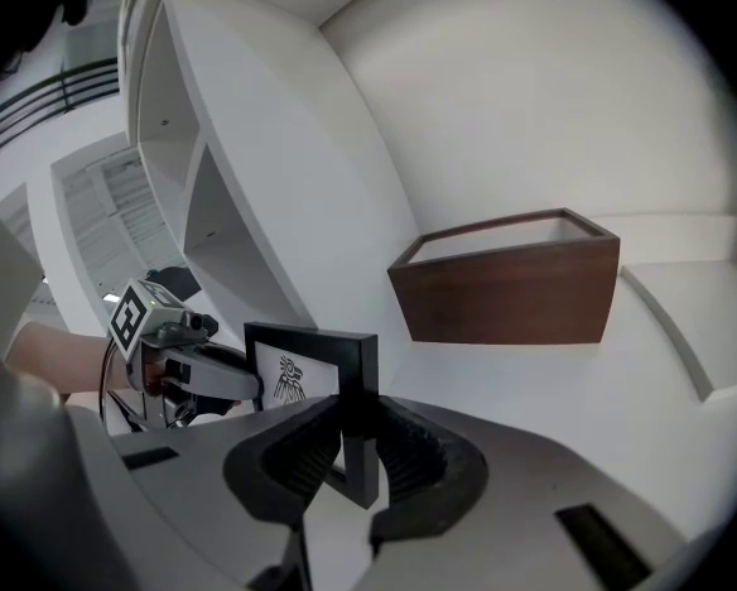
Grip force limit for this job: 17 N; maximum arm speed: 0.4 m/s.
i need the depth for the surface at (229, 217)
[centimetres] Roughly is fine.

22cm

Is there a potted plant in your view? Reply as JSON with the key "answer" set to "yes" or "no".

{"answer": "no"}

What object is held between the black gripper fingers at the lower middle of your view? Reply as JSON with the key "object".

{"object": "black picture frame"}

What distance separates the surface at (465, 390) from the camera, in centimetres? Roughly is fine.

14cm

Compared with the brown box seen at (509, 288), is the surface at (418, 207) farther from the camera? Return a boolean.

true

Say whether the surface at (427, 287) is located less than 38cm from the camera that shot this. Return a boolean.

true

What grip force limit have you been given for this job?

My grip force limit for this job is 17 N.

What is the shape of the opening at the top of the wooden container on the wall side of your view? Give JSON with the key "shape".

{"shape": "rectangular"}

